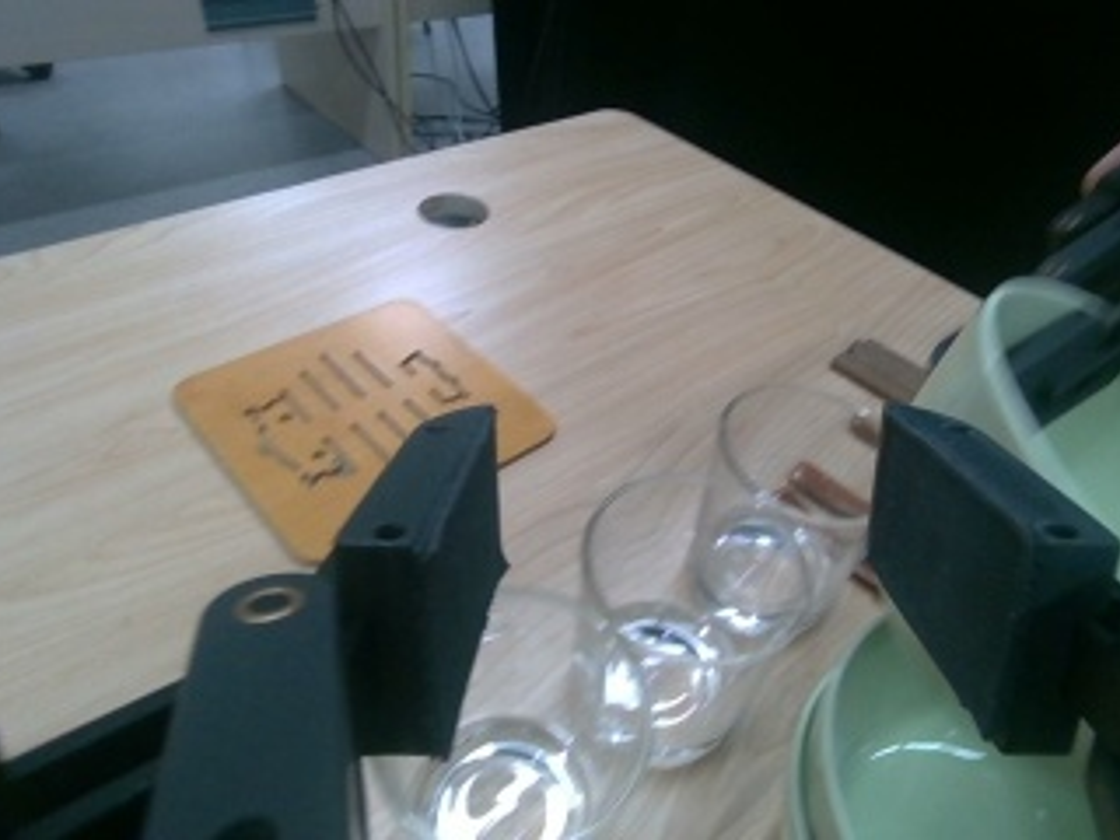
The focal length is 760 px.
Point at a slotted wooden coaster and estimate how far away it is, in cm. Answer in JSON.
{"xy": [302, 411], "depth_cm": 37.3}
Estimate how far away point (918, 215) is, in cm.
129.5
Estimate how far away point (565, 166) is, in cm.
61.2
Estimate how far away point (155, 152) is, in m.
1.678
